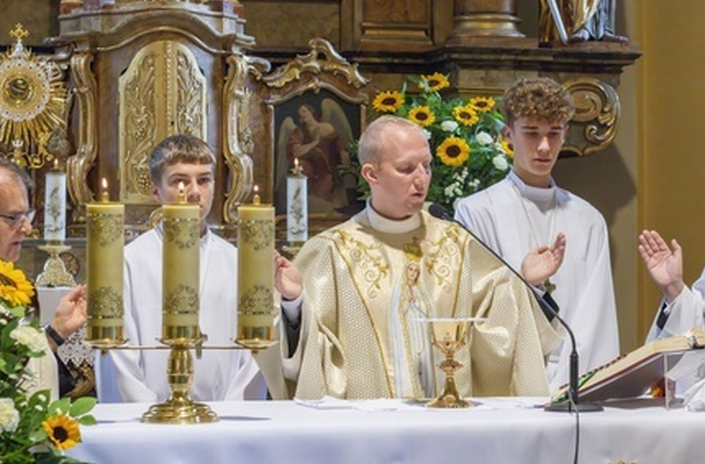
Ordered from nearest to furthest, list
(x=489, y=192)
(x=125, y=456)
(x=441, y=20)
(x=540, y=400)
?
(x=125, y=456) → (x=540, y=400) → (x=489, y=192) → (x=441, y=20)

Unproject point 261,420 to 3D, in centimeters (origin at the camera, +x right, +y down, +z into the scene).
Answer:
(-21, 43, 418)

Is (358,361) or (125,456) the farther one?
(358,361)

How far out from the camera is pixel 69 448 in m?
3.86

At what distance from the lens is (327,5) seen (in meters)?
10.4

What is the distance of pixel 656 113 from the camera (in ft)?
35.8

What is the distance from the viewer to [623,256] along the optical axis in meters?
10.8

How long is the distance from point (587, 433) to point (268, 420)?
0.75 metres

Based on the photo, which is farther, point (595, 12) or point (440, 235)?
point (595, 12)

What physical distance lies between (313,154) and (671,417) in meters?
5.36

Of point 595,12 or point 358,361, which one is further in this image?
point 595,12

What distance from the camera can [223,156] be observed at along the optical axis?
8988mm

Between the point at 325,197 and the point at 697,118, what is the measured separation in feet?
8.15

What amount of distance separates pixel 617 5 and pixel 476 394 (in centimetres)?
612

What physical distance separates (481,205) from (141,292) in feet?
5.30

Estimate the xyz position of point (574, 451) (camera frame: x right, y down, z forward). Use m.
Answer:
(0.52, 0.51, 4.22)

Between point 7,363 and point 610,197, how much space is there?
7278 mm

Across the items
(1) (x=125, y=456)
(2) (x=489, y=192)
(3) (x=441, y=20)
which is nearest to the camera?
(1) (x=125, y=456)

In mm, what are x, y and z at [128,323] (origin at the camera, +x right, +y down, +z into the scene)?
(-693, 285, 5628)

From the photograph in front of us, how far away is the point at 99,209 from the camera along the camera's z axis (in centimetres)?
412

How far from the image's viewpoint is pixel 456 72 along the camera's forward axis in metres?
9.75

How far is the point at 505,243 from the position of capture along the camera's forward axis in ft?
22.0

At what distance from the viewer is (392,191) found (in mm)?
5238
